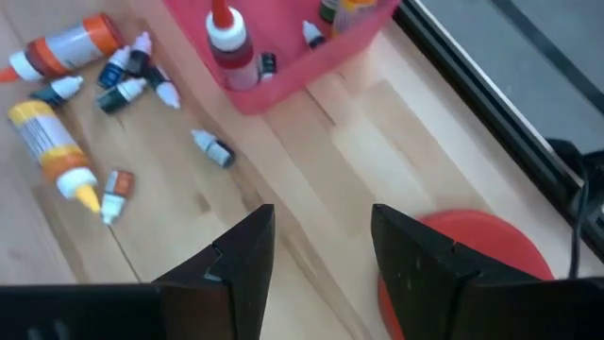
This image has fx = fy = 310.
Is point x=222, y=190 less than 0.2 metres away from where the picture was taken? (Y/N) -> N
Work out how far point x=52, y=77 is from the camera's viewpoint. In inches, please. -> 12 inches
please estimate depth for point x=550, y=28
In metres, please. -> 1.40 metres
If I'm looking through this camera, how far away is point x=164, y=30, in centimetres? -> 33 centimetres
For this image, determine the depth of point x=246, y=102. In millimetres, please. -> 278 millimetres
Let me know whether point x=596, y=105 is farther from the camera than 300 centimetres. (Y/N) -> N
